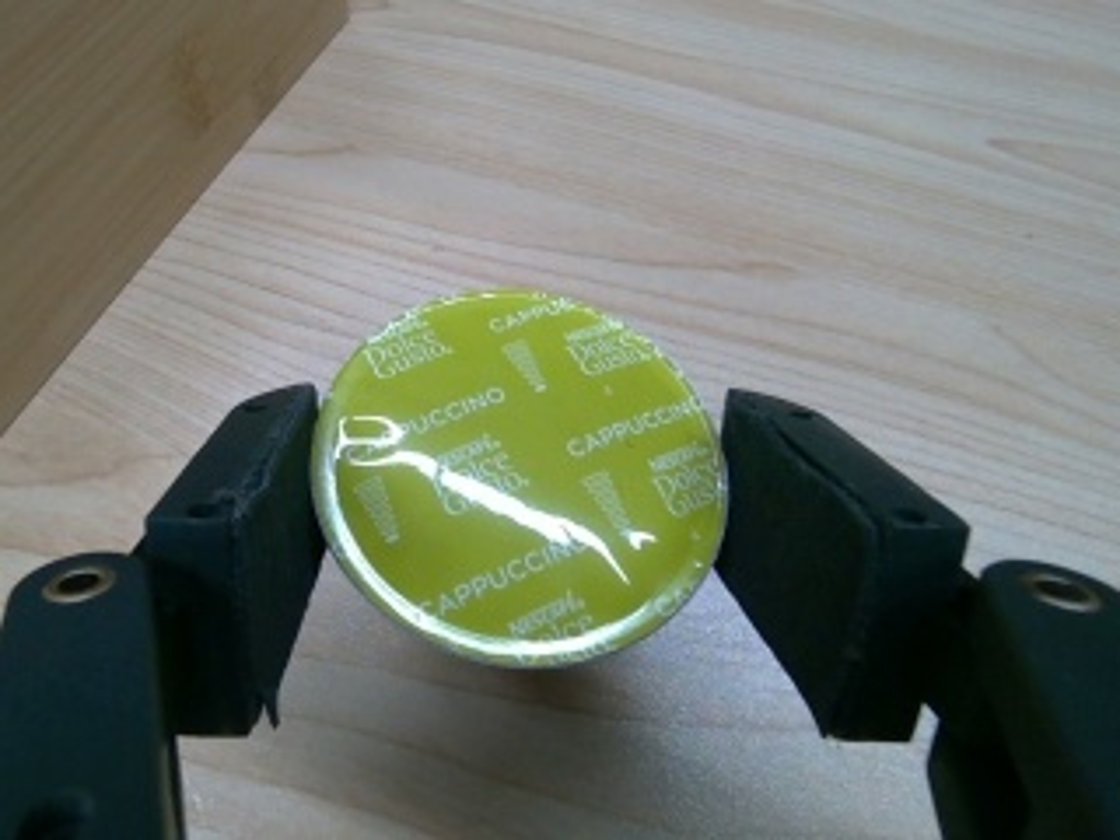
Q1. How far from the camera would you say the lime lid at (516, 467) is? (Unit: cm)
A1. 8.3

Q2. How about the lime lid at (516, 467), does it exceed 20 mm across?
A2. Yes

